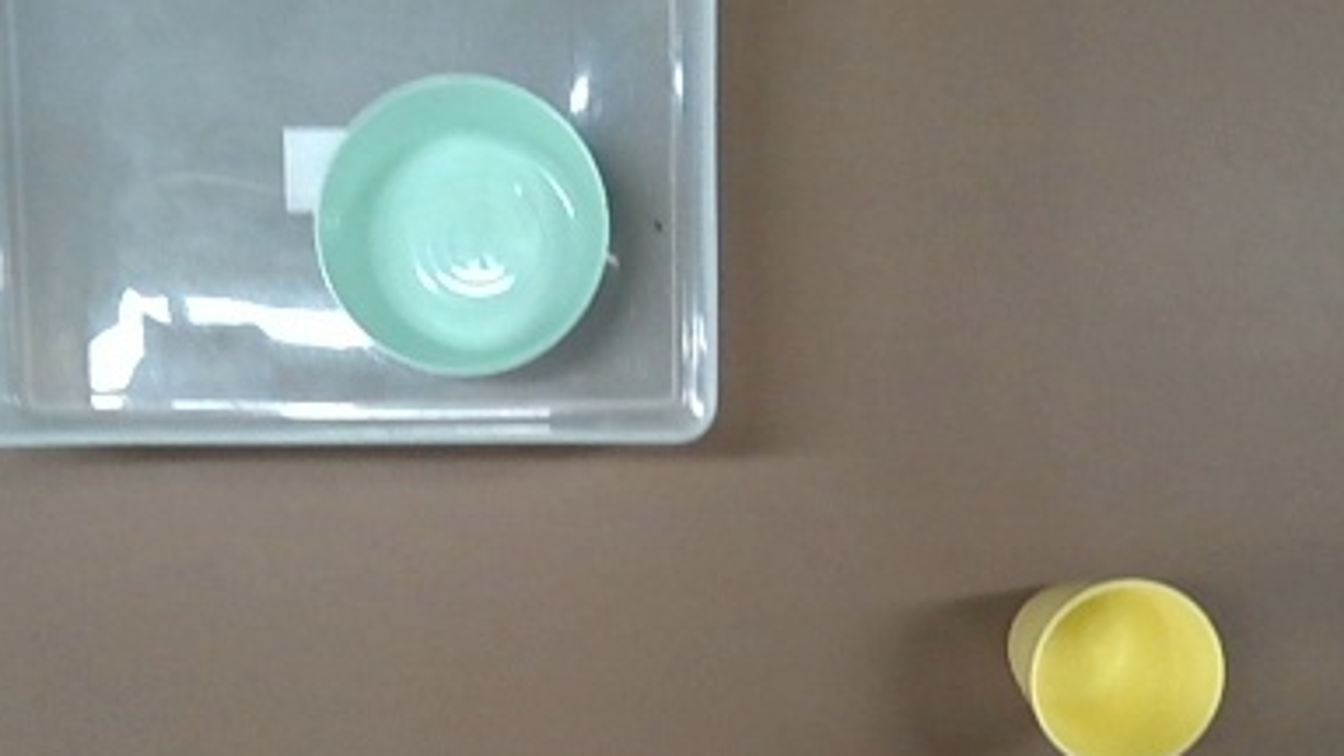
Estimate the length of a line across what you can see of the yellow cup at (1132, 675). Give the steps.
Real size ≈ 8.1 cm
Edge pixels: (1016, 675), (1223, 675)
Size in pixels = 1223 − 1016 = 207 px
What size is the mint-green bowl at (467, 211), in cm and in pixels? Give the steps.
Real size ≈ 12.1 cm
Edge pixels: (357, 118), (568, 328)
Size in pixels = √((568 − 357)² + (328 − 118)²) = 298 px
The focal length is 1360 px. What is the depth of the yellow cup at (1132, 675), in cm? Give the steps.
Distance = focal length × real size / size in pixels = 1360 × 8.1 / 207 = 53.2 cm
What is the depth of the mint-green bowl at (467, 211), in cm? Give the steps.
Distance = focal length × real size / size in pixels = 1360 × 12.1 / 298 = 55.2 cm
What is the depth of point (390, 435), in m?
0.54
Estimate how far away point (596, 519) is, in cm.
60.5
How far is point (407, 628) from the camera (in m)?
0.61
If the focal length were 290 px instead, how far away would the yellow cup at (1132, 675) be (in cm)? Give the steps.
Distance = focal length × real size / size in pixels = 290 × 8.1 / 207 = 11.3 cm
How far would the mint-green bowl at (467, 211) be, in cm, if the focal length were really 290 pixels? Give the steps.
Distance = focal length × real size / size in pixels = 290 × 12.1 / 298 = 11.8 cm
